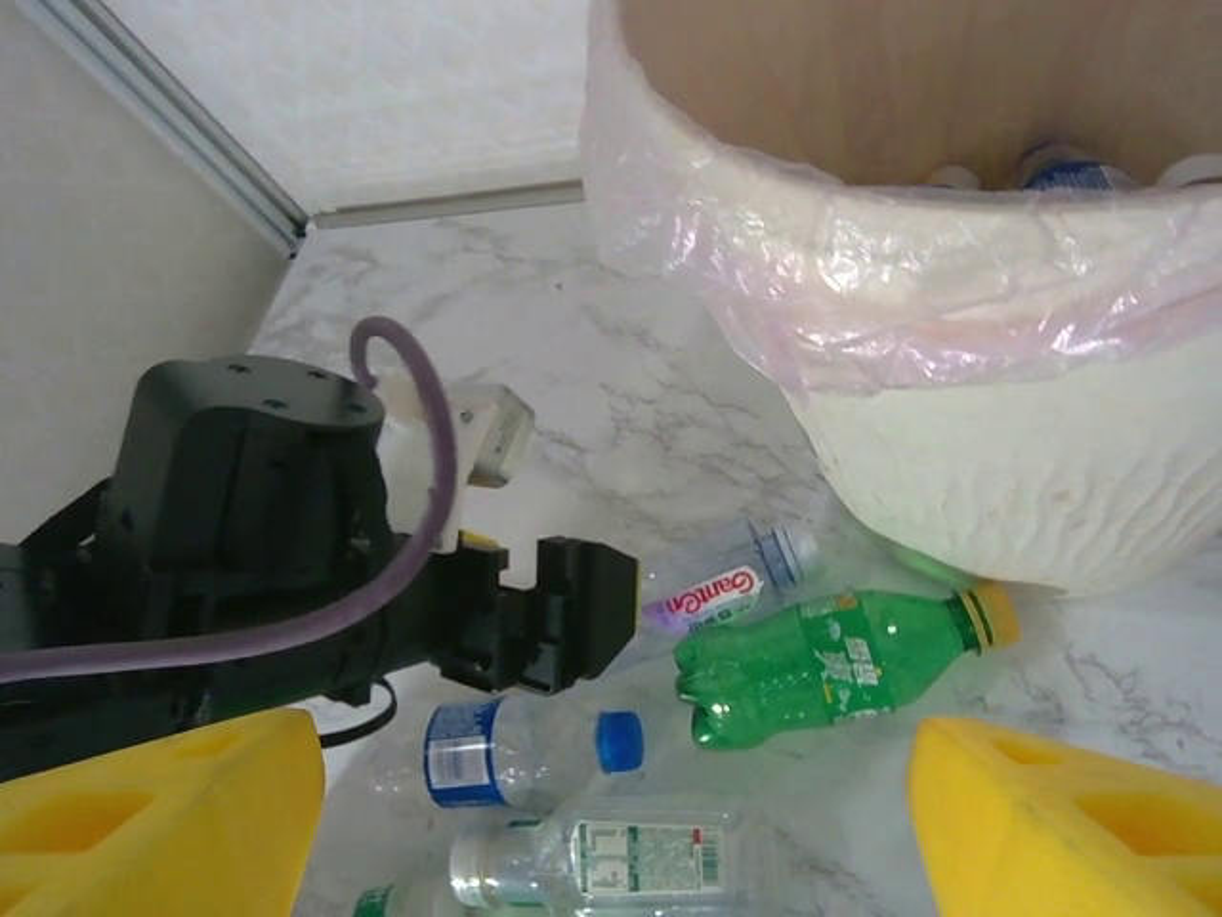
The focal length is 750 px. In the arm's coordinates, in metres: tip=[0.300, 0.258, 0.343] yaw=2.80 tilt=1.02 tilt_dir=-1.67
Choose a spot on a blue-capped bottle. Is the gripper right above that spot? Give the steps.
Blue-capped bottle: pixel (520, 753)
Spot straight below the gripper: (871, 874)
Gap right in the picture ≈ -0.162 m
Gap up in the picture ≈ 0.056 m
Picture right, in the arm's axes = (cos(yaw), sin(yaw)) = (cos(2.80), sin(2.80)) = (-0.942, 0.335)
Picture up, in the arm's axes = (-sin(yaw), cos(yaw)) = (-0.335, -0.942)
Move = gap right * picture right + gap up * picture up = -0.162 * (-0.942, 0.335) + 0.056 * (-0.335, -0.942) = (0.134, -0.107) m
Target = tip + move = (0.300, 0.258) + (0.134, -0.107) = (0.434, 0.151) m
Length of the move = sqrt(0.134^2 + (-0.107)^2) = 0.171 m
Lined up (within 0.02 m)? 0.171 >= 0.02, so no
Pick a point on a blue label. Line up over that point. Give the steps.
Blue label: pixel (461, 772)
Spot straight below the gripper: (871, 874)
Gap right in the picture ≈ -0.194 m
Gap up in the picture ≈ 0.048 m
Picture right, in the arm's axes = (cos(yaw), sin(yaw)) = (cos(2.80), sin(2.80)) = (-0.942, 0.335)
Picture up, in the arm's axes = (-sin(yaw), cos(yaw)) = (-0.335, -0.942)
Move = gap right * picture right + gap up * picture up = -0.194 * (-0.942, 0.335) + 0.048 * (-0.335, -0.942) = (0.167, -0.110) m
Target = tip + move = (0.300, 0.258) + (0.167, -0.110) = (0.467, 0.148) m
Length of the move = sqrt(0.167^2 + (-0.110)^2) = 0.200 m
Lined up to begin with (within 0.02 m)? 0.200 >= 0.02, so no
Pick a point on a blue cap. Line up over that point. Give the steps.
Blue cap: pixel (617, 734)
Spot straight below the gripper: (871, 874)
Gap right in the picture ≈ -0.113 m
Gap up in the picture ≈ 0.065 m
Picture right, in the arm's axes = (cos(yaw), sin(yaw)) = (cos(2.80), sin(2.80)) = (-0.942, 0.335)
Picture up, in the arm's axes = (-sin(yaw), cos(yaw)) = (-0.335, -0.942)
Move = gap right * picture right + gap up * picture up = -0.113 * (-0.942, 0.335) + 0.065 * (-0.335, -0.942) = (0.085, -0.099) m
Target = tip + move = (0.300, 0.258) + (0.085, -0.099) = (0.385, 0.159) m
Length of the move = sqrt(0.085^2 + (-0.099)^2) = 0.130 m
Lined up to begin with (within 0.02 m)? 0.130 >= 0.02, so no
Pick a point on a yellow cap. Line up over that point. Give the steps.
Yellow cap: pixel (990, 610)
Spot straight below the gripper: (871, 874)
Gap right in the picture ≈ 0.075 m
Gap up in the picture ≈ 0.105 m
Picture right, in the arm's axes = (cos(yaw), sin(yaw)) = (cos(2.80), sin(2.80)) = (-0.942, 0.335)
Picture up, in the arm's axes = (-sin(yaw), cos(yaw)) = (-0.335, -0.942)
Move = gap right * picture right + gap up * picture up = 0.075 * (-0.942, 0.335) + 0.105 * (-0.335, -0.942) = (-0.106, -0.074) m
Target = tip + move = (0.300, 0.258) + (-0.106, -0.074) = (0.194, 0.184) m
Length of the move = sqrt((-0.106)^2 + (-0.074)^2) = 0.129 m
Lined up to begin with (within 0.02 m)? 0.129 >= 0.02, so no
